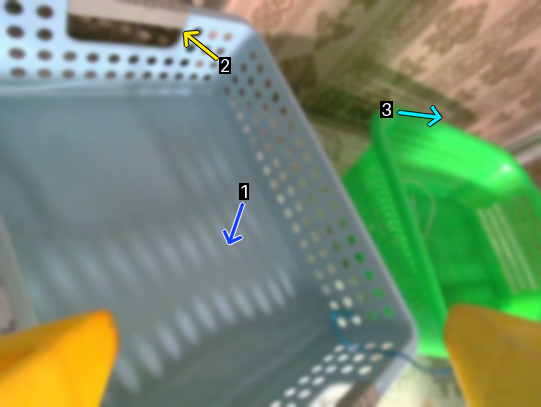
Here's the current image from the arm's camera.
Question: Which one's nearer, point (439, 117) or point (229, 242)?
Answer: Point (229, 242).

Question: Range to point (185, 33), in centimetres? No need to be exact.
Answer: 25 centimetres.

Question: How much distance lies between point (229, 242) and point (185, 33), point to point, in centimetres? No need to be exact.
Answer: 17 centimetres.

